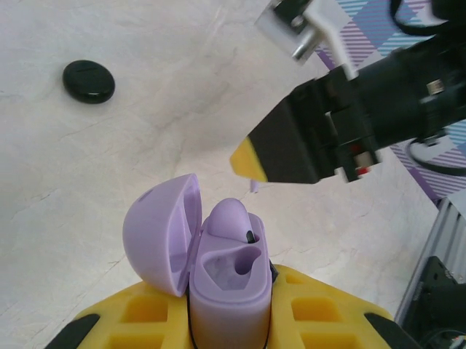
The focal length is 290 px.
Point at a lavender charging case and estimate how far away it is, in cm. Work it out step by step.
Pixel: (175, 251)
Opposite edges: (151, 189), (267, 330)
Size in the image = sqrt((267 - 151)**2 + (330 - 189)**2) = 183 px
Actual size ~ 4.5 cm
Depth = focal length * actual size / size in the image = 290 * 4.5 / 183 = 7.1 cm
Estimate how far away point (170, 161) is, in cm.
31.2
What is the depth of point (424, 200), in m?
0.57
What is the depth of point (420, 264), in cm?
46.0
